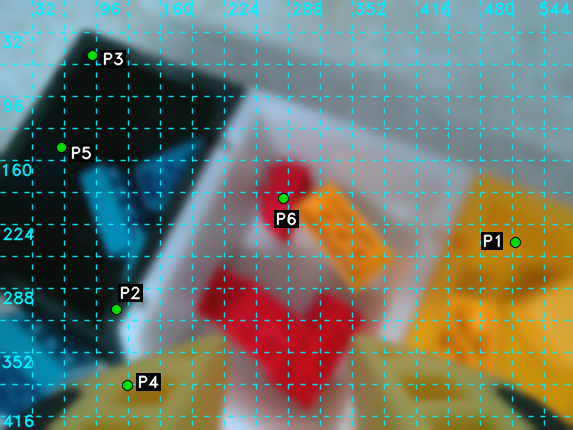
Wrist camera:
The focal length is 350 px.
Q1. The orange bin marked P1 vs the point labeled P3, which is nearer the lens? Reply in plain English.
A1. Between the orange bin marked P1 and the point labeled P3, the one more in the foreground is the orange bin marked P1.

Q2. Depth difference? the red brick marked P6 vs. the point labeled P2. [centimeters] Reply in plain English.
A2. Relative to the camera, the red brick marked P6 is deeper than the point labeled P2 by 4.7 cm.

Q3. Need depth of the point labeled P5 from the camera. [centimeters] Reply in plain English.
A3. In this image, the depth of the point labeled P5 is roughly 22.7 cm.

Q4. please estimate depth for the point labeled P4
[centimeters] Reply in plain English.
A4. The point labeled P4 is at a depth of 6.8 cm.

